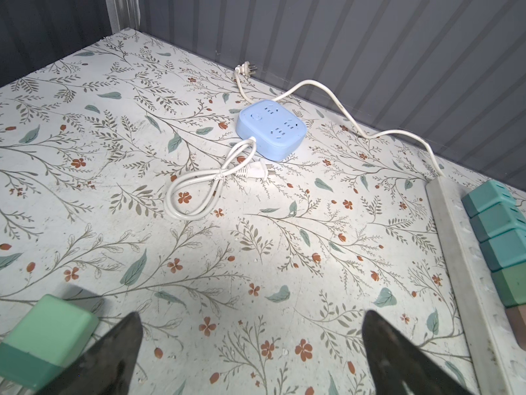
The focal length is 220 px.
Input: Suppose the robot spins its wrist half a turn around the camera's viewing axis. Would the pale blue socket block near 272,133 then appear left or right of the white power strip near 458,239?
Output: Right
Input: Moving sideways at a steady speed, the white power strip near 458,239 would exit the picture slowest by heading which way, right or left?
Output: Left
